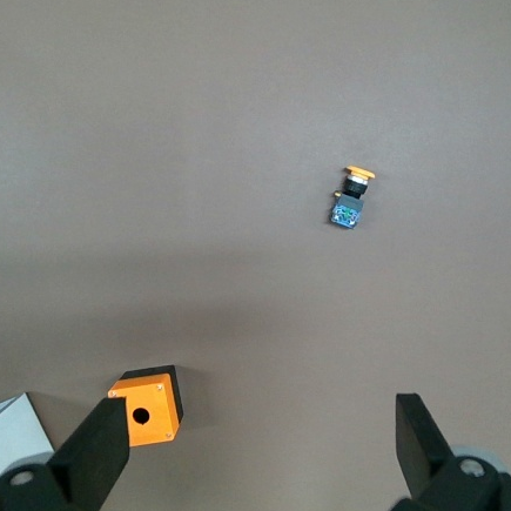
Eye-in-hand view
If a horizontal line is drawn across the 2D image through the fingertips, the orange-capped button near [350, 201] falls above it.
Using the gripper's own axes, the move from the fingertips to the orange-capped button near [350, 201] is 3.6 in right, 2.3 in up and 17.0 in forward.
